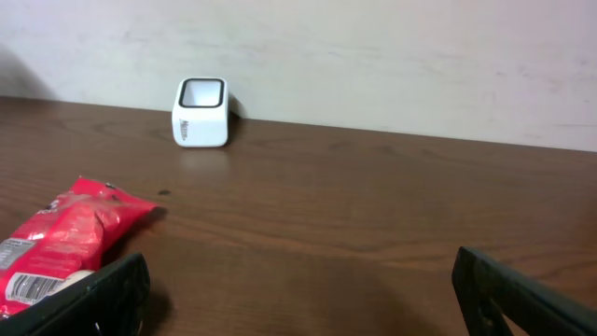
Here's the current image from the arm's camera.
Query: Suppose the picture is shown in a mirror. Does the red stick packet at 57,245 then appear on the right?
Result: yes
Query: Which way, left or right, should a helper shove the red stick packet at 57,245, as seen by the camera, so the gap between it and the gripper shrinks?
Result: right
